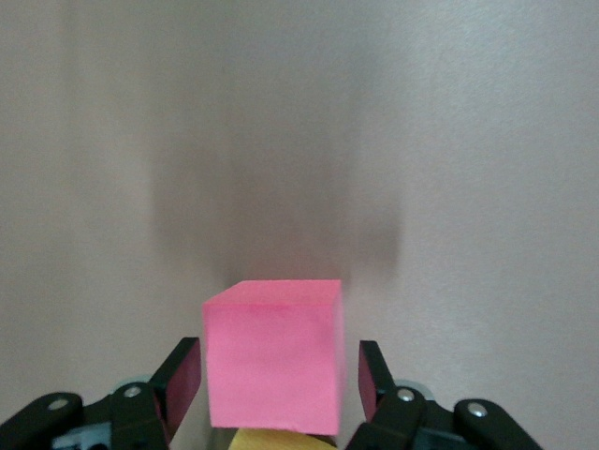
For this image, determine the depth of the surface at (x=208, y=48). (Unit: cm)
The depth is 22.0 centimeters.
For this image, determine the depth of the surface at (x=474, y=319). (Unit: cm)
The depth is 20.1 centimeters.
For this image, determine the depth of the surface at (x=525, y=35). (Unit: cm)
The depth is 18.8 centimeters.
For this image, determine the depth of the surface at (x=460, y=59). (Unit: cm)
The depth is 19.5 centimeters.
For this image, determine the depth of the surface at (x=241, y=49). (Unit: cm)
The depth is 21.6 centimeters.
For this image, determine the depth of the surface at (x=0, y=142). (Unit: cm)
The depth is 24.9 centimeters.
